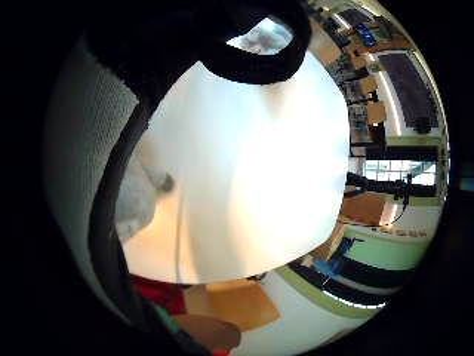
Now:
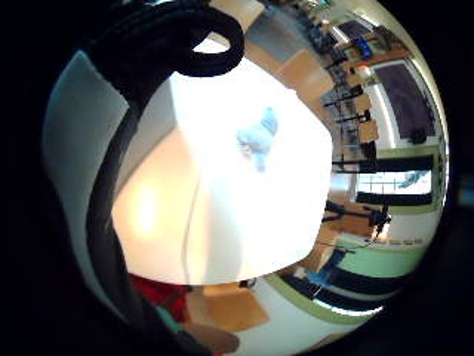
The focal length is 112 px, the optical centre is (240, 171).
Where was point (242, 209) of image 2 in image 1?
[257, 143]
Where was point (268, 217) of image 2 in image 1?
[296, 170]
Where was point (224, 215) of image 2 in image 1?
[225, 146]
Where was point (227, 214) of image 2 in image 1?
[231, 144]
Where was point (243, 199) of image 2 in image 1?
[259, 125]
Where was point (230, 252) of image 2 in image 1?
[234, 228]
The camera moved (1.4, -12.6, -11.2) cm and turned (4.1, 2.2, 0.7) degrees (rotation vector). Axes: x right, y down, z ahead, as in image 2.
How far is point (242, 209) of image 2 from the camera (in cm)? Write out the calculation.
Match in image 1: (257, 143)
Lens distortion: small
Without the rotation = (257, 143) rotated by (-4.1, -2.2, -0.7) degrees = (252, 151)
Parallax in y = 151 - 209 = -58 px
Pixels from centre = 151 - 171 = -20 px
Depth = (focal length · move down - pixels from centre · move ahead) / parallax = (112 · (-12.6) - (-20) · (-11.2)) / (-58) = (-1411.2 - 224) / (-58) = -1635.2 / (-58) = 28.2 cm
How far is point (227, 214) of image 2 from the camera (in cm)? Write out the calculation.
Match in image 1: (231, 144)
Lens distortion: small
Without the rotation = (231, 144) rotated by (-4.1, -2.2, -0.7) degrees = (227, 152)
Parallax in y = 152 - 214 = -62 px
Pixels from centre = 152 - 171 = -19 px
Depth = (focal length · move down - pixels from centre · move ahead) / parallax = (112 · (-12.6) - (-19) · (-11.2)) / (-62) = (-1411.2 - 212.8) / (-62) = -1624 / (-62) = 26.2 cm
